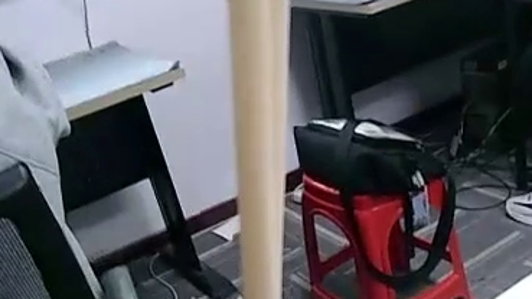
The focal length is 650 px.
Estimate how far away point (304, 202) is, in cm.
157.6
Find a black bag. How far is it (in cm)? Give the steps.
Location: (361, 158)
Opposite edges: (343, 120), (437, 265)
Size in pixels = sqrt((437 - 343)^2 + (265 - 120)^2) = 173 px
True size: about 40.1 cm
Distance from the camera = focal length * true size / size in pixels = 650 * 40.1 / 173 = 150.7 cm
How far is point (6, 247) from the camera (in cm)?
54.9
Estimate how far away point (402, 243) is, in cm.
149.5
